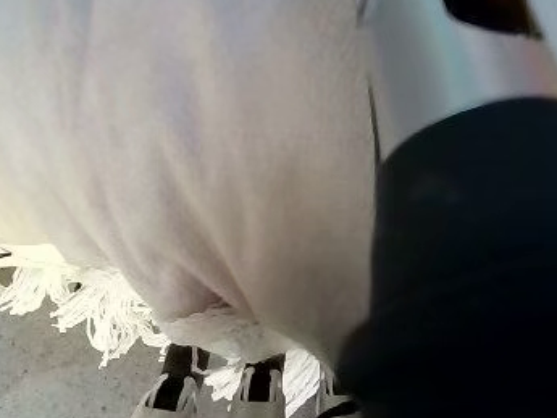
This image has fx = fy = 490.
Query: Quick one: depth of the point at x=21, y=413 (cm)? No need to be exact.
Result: 29
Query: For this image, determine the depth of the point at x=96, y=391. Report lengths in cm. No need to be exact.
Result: 32
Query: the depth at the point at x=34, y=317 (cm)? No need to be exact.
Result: 31
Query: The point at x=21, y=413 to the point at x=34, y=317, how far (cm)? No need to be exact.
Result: 6
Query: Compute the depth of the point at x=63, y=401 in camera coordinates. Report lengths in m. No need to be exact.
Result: 0.31
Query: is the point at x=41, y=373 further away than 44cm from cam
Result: No.
